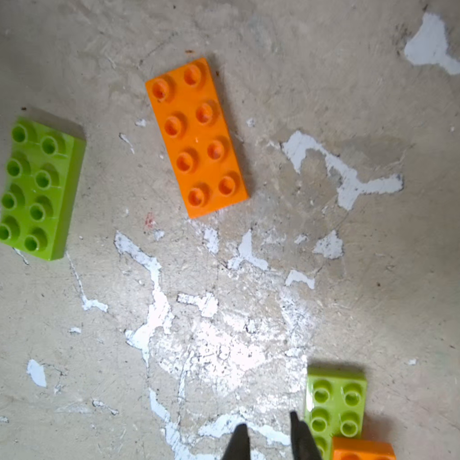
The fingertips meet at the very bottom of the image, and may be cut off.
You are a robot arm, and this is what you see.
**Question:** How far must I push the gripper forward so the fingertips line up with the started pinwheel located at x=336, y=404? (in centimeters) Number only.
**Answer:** 5.4

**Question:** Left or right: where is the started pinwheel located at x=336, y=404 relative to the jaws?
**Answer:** right

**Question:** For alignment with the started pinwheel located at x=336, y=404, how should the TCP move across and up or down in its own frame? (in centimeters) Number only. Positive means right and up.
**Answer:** [3.6, -4.7]

